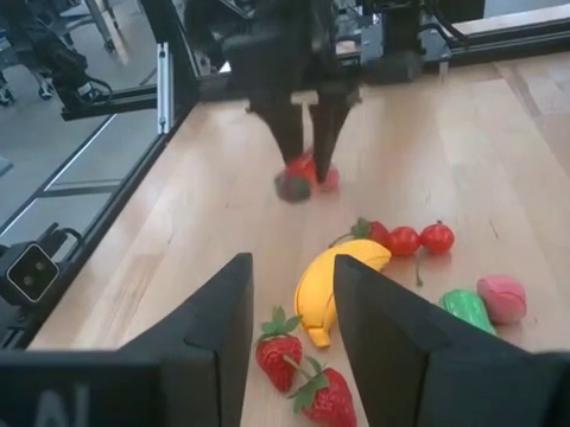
distance camera point column 157, row 246
Measure in cm. Tell me briefly.
Answer:
40.8 centimetres, roughly.
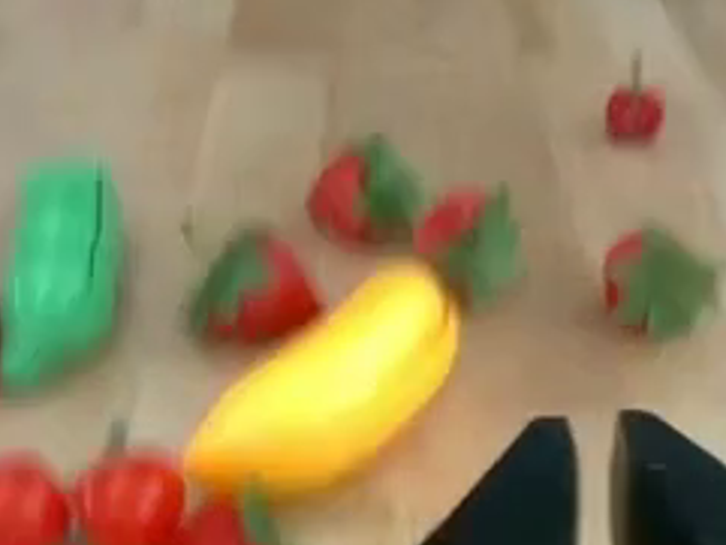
distance camera point column 13, row 495
Measure in cm. Tell me briefly.
Answer:
22.2 centimetres, roughly.
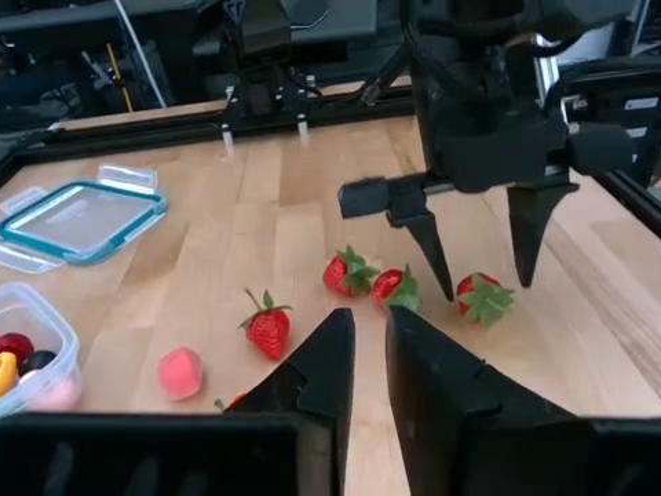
distance camera point column 426, row 37
Measure in cm. Tell me briefly.
Answer:
27.2 centimetres, roughly.
